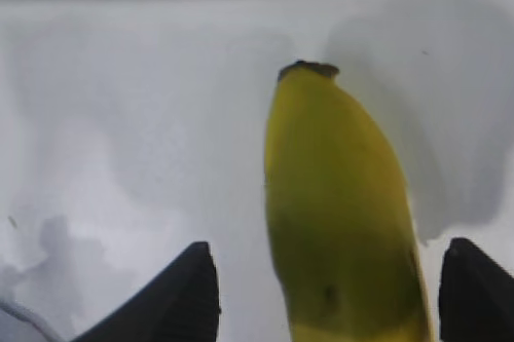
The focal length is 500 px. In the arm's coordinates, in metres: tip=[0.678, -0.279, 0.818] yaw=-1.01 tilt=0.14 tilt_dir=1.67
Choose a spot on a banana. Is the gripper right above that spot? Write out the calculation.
Banana: at (343, 271)
Going straight down, the gripper lands at: (325, 254)
Error right in the picture ≈ 0.005 m
Error up in the picture ≈ 0.005 m, ignoring height (the point only appears below the landing spot because of the viewpoint)
Picture right, in the arm's axes = (cos(yaw), sin(yaw)) = (cos(-1.01), sin(-1.01)) = (0.532, -0.847)
Picture up, in the arm's axes = (-sin(yaw), cos(yaw)) = (0.847, 0.532)
Move = error right × picture right + error up × picture up = 0.005 × (0.532, -0.847) + 0.005 × (0.847, 0.532) = (0.007, -0.002) m
Goal = tip + move = (0.678, -0.279) + (0.007, -0.002) = (0.685, -0.281) m
Length of the move = √(0.007² + (-0.002)²) = 0.007 m
Lined up (within 0.02 m)? 0.007 < 0.02, so yes
